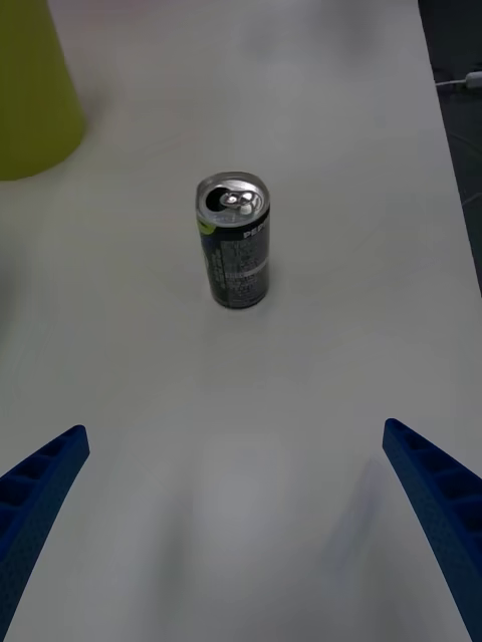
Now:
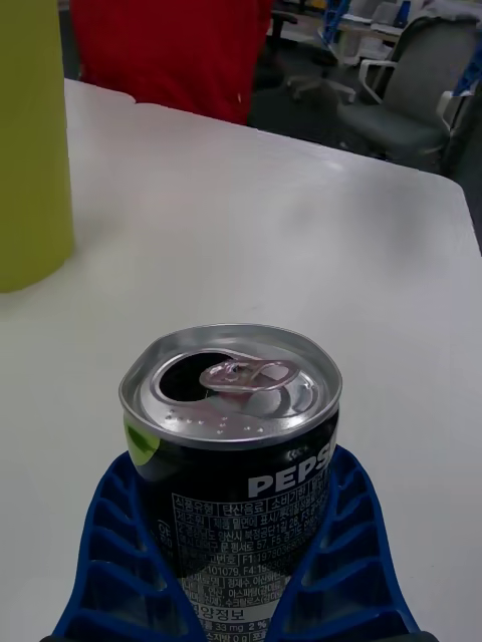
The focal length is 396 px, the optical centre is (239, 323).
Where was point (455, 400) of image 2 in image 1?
[395, 151]
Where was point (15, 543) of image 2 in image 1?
[128, 285]
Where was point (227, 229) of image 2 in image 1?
[199, 73]
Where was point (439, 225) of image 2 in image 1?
[386, 16]
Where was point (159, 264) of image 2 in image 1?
[154, 115]
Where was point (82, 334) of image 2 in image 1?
[118, 175]
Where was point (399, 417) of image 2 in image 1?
[353, 171]
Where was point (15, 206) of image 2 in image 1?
[39, 87]
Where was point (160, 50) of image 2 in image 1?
out of view
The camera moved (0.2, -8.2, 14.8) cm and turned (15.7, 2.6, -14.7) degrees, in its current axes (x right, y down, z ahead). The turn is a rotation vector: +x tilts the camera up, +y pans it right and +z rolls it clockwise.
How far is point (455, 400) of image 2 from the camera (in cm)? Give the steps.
Match in image 1: (395, 151)
Lens distortion: small
Without the rotation = (395, 151) rotated by (-15.7, -2.6, 14.7) degrees = (388, 308)
Parallax in y = 308 - 400 = -92 px
Pixels from centre = 308 - 323 = -15 px
Depth = (focal length * move down - pixels from centre * move ahead) / parallax = (396 * (-8.2) - (-15) * 14.8) / (-92) = (-3247.2 - (-222)) / (-92) = -3025.2 / (-92) = 32.9 cm
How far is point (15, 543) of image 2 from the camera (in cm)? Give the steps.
Match in image 1: (128, 285)
Lens distortion: small
Without the rotation = (128, 285) rotated by (-15.7, -2.6, 14.7) degrees = (108, 363)
Parallax in y = 363 - 543 = -180 px
Pixels from centre = 363 - 323 = 40 px
Depth = (focal length * move down - pixels from centre * move ahead) / parallax = (396 * (-8.2) - 40 * 14.8) / (-180) = (-3247.2 - 592) / (-180) = -3839.2 / (-180) = 21.3 cm
